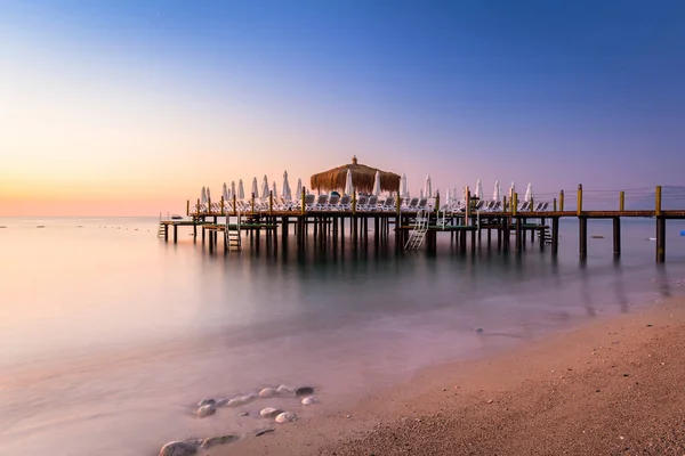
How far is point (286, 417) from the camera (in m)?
3.48
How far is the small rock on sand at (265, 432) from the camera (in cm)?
325.4
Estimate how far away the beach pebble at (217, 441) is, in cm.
312.7
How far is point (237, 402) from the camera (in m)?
3.88
